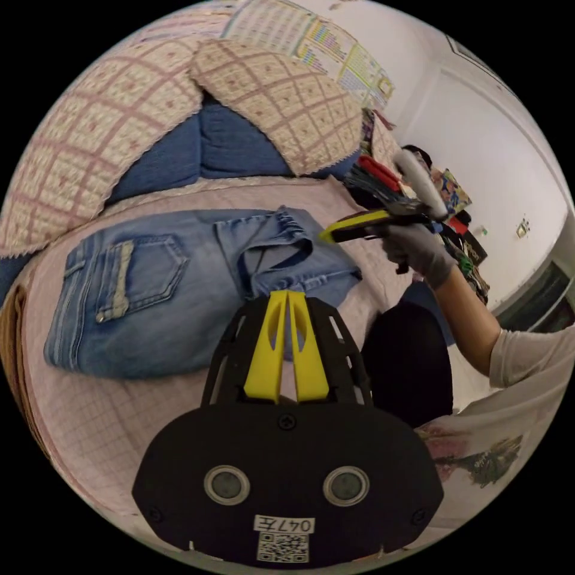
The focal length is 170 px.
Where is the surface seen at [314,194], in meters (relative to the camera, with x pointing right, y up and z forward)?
(0.144, 0.551, 0.859)

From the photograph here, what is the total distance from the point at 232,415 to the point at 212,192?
0.766m

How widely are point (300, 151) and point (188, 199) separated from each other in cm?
69.5

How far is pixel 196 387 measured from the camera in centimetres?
24.1

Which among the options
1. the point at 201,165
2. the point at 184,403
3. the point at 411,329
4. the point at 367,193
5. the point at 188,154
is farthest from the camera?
the point at 367,193

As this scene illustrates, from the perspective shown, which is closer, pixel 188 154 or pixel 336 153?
pixel 188 154

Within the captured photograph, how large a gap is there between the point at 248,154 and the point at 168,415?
1.005m

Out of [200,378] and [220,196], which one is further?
[220,196]

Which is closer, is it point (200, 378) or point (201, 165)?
point (200, 378)

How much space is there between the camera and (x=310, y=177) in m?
1.001

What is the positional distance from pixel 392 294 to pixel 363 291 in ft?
0.640

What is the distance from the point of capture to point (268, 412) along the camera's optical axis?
50 mm

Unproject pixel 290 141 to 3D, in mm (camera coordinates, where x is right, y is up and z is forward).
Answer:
(8, 817, 695)

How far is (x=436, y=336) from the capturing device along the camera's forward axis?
0.320 metres

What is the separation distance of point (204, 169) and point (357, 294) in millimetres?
886

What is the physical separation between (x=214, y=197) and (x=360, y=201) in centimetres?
87.1

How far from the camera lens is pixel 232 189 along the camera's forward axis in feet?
2.105

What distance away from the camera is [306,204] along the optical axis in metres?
0.751

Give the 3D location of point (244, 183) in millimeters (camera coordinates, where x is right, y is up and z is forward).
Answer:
(-221, 544, 727)

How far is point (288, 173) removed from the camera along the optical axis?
0.897m

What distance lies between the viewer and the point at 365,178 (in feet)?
2.728

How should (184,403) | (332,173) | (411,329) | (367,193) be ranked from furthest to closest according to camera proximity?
(332,173) > (367,193) > (411,329) > (184,403)

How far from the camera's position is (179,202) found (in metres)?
0.490
